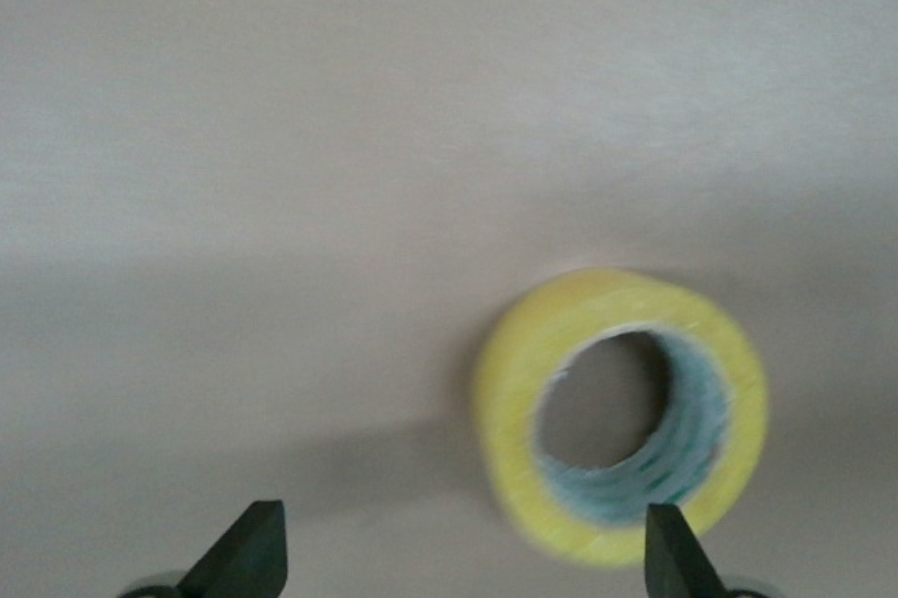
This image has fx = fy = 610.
Relative to my fingers, the tape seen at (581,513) is on my right.
Counting only the direction the gripper points, the tape is ahead of the jaw tips by 6.7cm.
